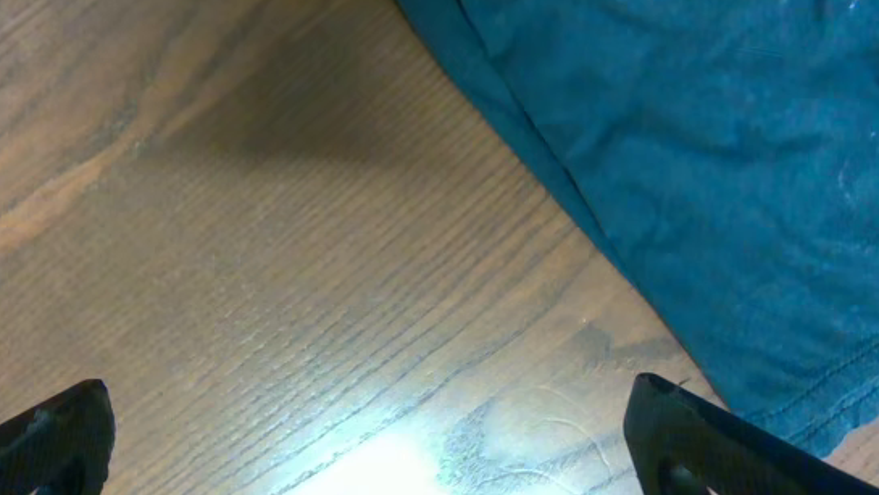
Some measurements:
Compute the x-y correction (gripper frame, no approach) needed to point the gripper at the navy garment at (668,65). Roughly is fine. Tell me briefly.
Move 13 centimeters to the right and 4 centimeters up.

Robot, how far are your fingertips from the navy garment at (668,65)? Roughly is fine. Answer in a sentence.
The navy garment at (668,65) is located 22 centimeters from the end effector's fingertips.

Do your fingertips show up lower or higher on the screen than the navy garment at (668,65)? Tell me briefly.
The fingertips are lower in the picture.

